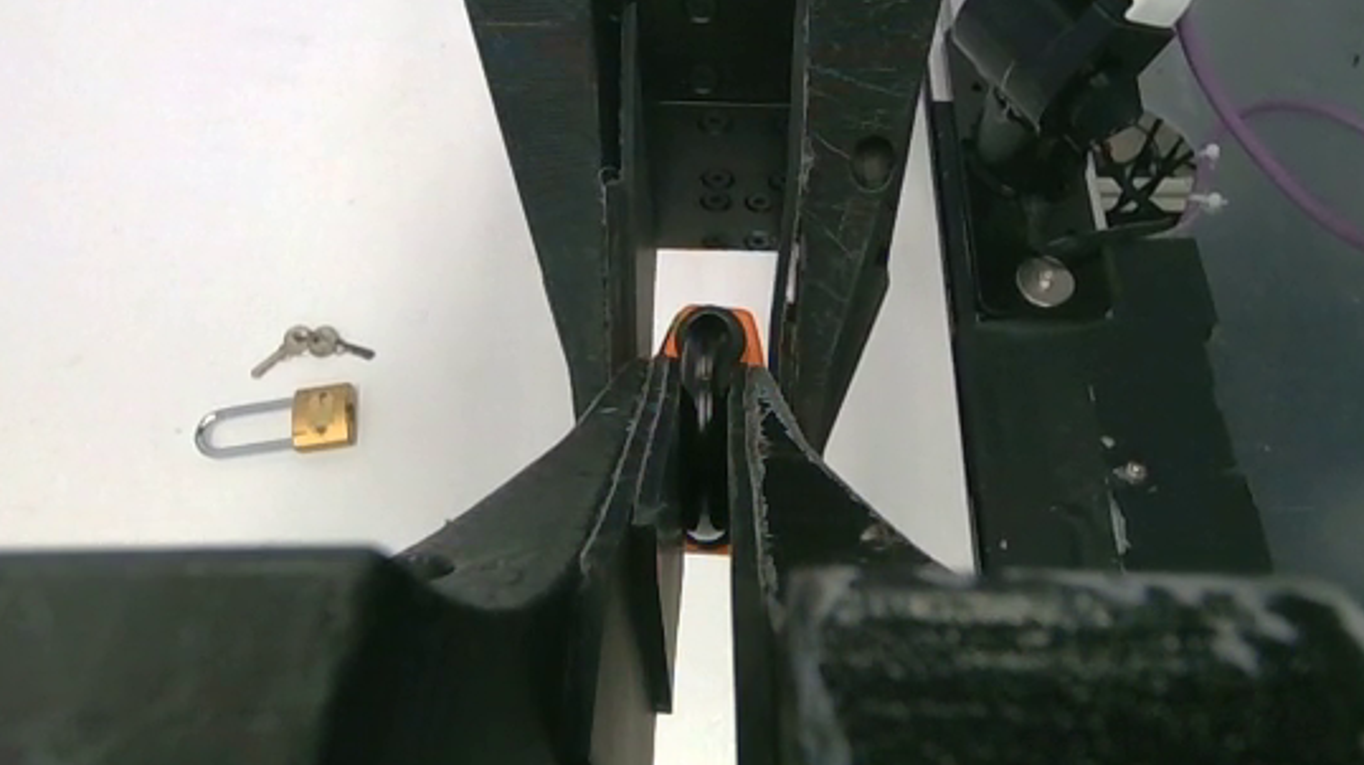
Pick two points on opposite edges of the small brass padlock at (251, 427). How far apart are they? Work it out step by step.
Real size ≈ 8.0 cm
Edges: (195, 436), (355, 413)
Size in pixels = sqrt((355 - 195)^2 + (436 - 413)^2) = 162 px
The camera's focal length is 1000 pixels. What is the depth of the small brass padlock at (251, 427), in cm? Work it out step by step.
Distance from the camera = focal length * real size / size in pixels = 1000 * 8.0 / 162 = 49.4 cm
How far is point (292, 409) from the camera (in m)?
0.474
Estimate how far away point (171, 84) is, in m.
0.581
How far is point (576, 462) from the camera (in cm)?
10.1
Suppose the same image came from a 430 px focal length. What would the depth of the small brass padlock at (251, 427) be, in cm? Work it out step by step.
Distance from the camera = focal length * real size / size in pixels = 430 * 8.0 / 162 = 21.2 cm
